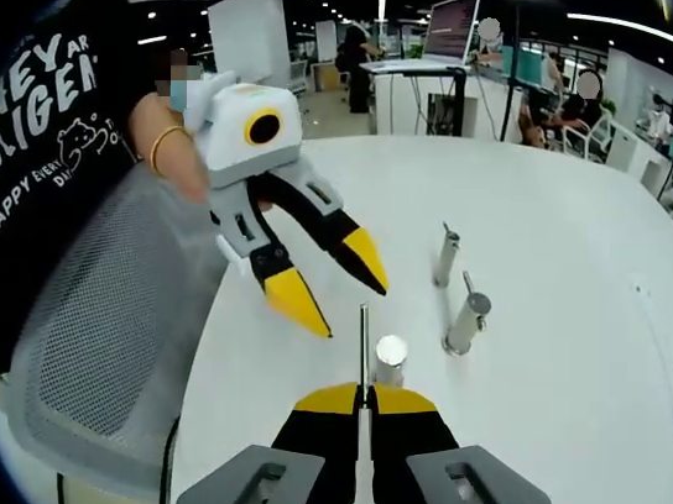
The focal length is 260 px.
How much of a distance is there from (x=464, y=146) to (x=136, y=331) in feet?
2.193

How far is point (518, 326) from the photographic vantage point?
0.662 feet

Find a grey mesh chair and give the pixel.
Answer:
(102, 337)

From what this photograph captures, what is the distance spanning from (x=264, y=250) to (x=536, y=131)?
2.296 metres

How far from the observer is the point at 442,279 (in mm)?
243

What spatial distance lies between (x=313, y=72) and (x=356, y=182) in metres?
5.119

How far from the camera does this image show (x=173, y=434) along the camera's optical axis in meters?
0.158

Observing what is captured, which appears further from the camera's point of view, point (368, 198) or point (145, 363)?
point (368, 198)

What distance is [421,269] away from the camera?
0.882 feet

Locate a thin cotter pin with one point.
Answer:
(365, 337)

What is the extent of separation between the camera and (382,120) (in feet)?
6.304

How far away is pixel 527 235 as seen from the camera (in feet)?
0.948

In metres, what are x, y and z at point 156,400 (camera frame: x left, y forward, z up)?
(0.221, 0.221, -0.173)

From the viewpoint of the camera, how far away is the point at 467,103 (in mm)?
1657

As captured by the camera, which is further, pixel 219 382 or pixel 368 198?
pixel 368 198

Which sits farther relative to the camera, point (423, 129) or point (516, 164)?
point (423, 129)

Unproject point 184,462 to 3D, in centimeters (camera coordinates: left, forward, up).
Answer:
(13.7, 14.2, -17.8)

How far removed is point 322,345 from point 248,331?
76 millimetres

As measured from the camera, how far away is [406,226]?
0.321 m
